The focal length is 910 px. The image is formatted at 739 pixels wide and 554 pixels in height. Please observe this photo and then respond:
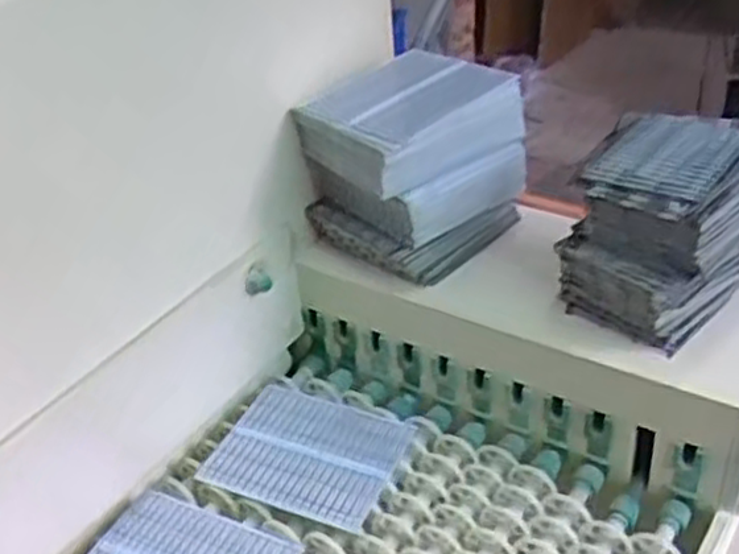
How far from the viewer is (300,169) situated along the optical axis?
78.2cm

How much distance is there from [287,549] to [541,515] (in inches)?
7.65

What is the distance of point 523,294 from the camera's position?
29.70 inches

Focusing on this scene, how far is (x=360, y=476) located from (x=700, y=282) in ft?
0.975

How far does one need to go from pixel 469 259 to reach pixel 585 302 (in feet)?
0.436

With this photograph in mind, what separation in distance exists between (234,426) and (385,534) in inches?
6.83

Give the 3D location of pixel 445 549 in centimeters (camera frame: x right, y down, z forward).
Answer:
(5.6, 20.1, 67.1)

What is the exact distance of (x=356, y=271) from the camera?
79.1 centimetres

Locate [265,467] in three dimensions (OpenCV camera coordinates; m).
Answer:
(-0.084, 0.155, 0.735)

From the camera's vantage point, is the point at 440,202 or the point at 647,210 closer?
the point at 647,210

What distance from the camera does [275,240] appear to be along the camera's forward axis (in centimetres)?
78.1

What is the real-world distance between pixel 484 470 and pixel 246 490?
19.1cm

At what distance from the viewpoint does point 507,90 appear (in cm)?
73.8

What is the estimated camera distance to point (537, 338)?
0.716m

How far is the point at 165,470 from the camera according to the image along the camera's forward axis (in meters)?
0.755

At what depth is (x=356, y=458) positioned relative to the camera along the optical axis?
0.739 m

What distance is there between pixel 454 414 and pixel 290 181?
24.9 cm

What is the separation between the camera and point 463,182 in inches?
29.60

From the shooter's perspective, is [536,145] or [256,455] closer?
[256,455]

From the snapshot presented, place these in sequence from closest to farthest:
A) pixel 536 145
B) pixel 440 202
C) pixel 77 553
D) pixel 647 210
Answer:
pixel 647 210 → pixel 77 553 → pixel 440 202 → pixel 536 145

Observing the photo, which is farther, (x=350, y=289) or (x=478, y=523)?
(x=350, y=289)

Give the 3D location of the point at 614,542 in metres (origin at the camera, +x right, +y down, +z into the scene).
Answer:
(0.180, 0.196, 0.669)

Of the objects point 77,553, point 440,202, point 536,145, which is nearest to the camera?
point 77,553
